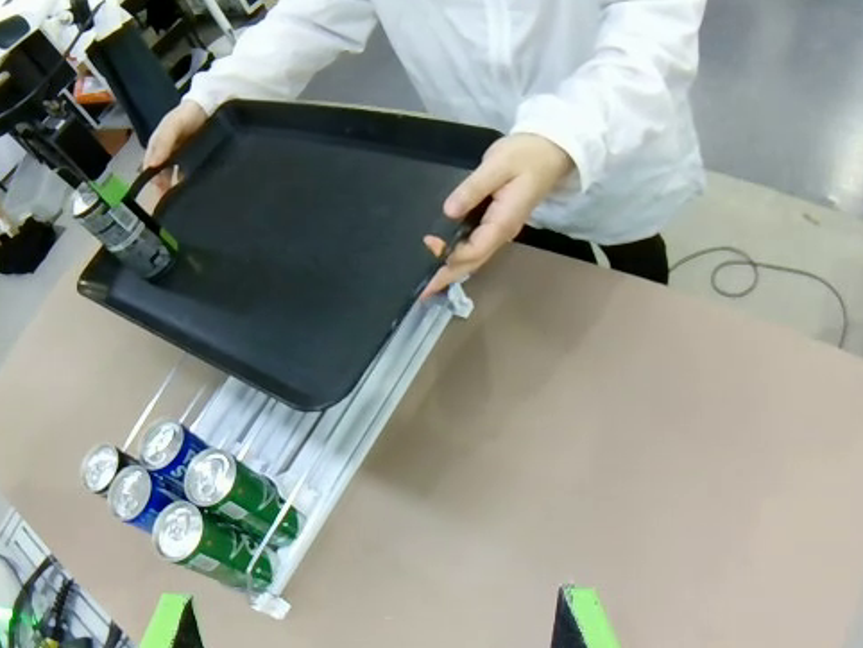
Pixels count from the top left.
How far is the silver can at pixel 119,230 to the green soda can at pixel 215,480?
24.6 centimetres
